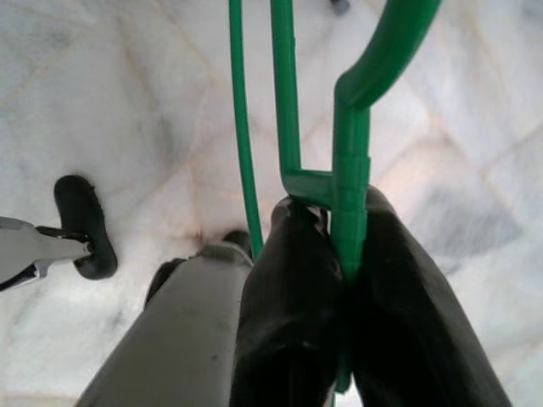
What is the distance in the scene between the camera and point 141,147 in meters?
0.610

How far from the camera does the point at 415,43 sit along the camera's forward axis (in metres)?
0.066

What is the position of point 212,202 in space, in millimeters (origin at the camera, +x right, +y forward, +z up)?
(-106, 613, -5)

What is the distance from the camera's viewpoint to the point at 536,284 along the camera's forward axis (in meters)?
0.653

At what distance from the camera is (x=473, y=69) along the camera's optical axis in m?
0.650

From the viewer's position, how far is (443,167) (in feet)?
2.128

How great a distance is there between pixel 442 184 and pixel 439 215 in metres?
0.060

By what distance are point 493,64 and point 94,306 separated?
2.847ft

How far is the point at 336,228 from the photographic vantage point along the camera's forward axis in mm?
63

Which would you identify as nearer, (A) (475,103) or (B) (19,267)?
(B) (19,267)

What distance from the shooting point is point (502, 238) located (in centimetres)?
65.2

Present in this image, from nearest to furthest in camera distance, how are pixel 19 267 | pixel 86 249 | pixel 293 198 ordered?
pixel 293 198
pixel 19 267
pixel 86 249

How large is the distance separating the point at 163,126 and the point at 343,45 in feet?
1.174

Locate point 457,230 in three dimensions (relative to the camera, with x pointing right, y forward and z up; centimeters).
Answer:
(35.3, 65.0, -5.8)

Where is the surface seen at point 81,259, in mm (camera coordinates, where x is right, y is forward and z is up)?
(-319, 575, -100)

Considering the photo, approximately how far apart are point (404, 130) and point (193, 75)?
40.2 centimetres

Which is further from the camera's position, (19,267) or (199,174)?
(199,174)

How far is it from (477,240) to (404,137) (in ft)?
0.789

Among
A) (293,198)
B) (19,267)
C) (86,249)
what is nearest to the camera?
(293,198)

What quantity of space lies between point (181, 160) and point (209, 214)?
4.20 inches

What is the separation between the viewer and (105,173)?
0.610 m

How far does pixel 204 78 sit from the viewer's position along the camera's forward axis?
612 mm
